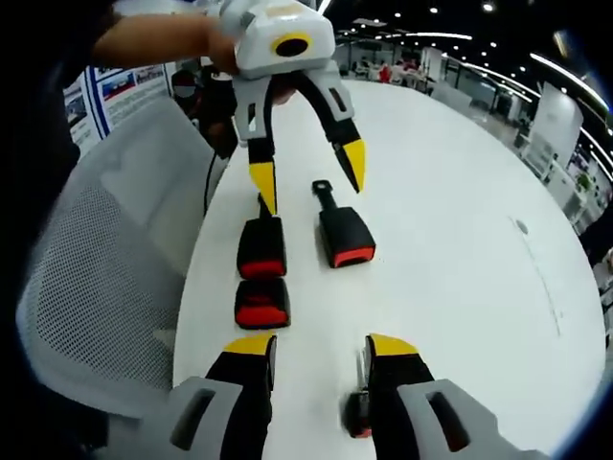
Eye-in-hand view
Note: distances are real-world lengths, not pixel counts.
Point [222, 168] and point [457, 278] sit about 45.7 cm from each other.
The distance of point [418, 199] from point [419, 203] is about 1.0 cm.
Measured from the camera, the closer of point [457, 278] and point [354, 173] is point [354, 173].
The distance of point [358, 102] from point [386, 80] is about 465.0 cm.
Point [419, 203] is at a depth of 30.1 cm.
